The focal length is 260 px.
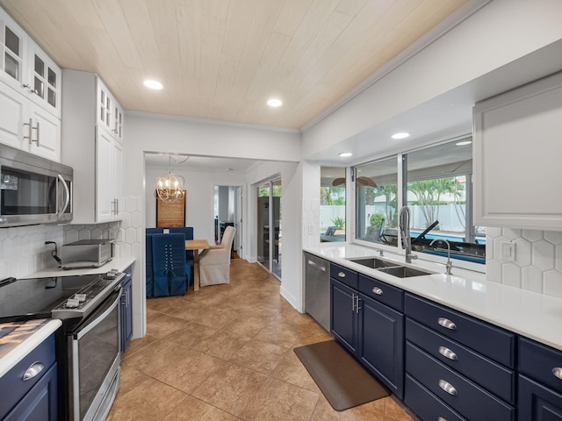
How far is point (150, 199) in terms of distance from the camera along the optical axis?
6215 millimetres

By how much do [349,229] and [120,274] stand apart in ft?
9.16

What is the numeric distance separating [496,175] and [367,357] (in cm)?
164

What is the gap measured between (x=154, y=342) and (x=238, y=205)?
478 cm

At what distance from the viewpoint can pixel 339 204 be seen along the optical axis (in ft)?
12.1

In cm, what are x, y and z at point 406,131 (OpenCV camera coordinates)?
(107, -68, 220)

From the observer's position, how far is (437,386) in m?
1.51

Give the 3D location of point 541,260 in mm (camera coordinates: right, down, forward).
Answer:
(1548, 300, 1533)

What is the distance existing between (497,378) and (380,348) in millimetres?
835

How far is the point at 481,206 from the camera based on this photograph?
154 centimetres

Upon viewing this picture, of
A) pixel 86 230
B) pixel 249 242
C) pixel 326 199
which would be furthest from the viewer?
pixel 249 242

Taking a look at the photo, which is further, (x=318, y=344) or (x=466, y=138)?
(x=318, y=344)

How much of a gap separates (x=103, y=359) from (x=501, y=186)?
2642mm

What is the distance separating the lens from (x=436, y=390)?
151 centimetres

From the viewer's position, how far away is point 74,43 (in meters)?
1.67

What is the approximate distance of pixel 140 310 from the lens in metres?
2.77

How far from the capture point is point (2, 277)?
1706mm

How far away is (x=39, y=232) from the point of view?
6.97 feet

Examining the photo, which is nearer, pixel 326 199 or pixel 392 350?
pixel 392 350

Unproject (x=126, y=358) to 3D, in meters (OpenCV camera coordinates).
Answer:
(-1.43, 1.37, 2.39)

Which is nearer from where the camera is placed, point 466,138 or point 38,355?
point 38,355

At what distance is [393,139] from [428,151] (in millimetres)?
397

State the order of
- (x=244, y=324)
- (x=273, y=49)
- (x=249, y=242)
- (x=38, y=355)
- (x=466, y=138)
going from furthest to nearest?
(x=249, y=242) → (x=244, y=324) → (x=466, y=138) → (x=273, y=49) → (x=38, y=355)
